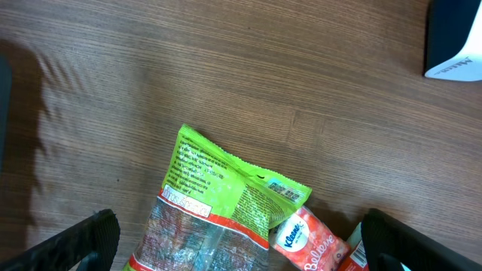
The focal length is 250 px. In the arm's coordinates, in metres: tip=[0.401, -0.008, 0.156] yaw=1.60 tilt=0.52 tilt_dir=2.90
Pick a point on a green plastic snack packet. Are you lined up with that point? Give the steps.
Green plastic snack packet: at (227, 199)
Where the gripper would land: (219, 178)
Offset right in the picture ~ 0.006 m
Offset up in the picture ~ -0.019 m
Picture right, in the arm's axes = (cos(yaw), sin(yaw)) = (cos(1.60), sin(1.60)) = (-0.029, 1.000)
Picture up, in the arm's axes = (-sin(yaw), cos(yaw)) = (-1.000, -0.029)
Move = offset right * picture right + offset up * picture up = 0.006 * (-0.029, 1.000) + (-0.019) * (-1.000, -0.029) = (0.019, 0.007) m
New position = tip + move = (0.401, -0.008) + (0.019, 0.007) = (0.420, -0.001) m
Distance to move = sqrt(0.019**2 + 0.007**2) = 0.02025 m
Lined up (within 0.02 m)? 0.02025 >= 0.02, so no
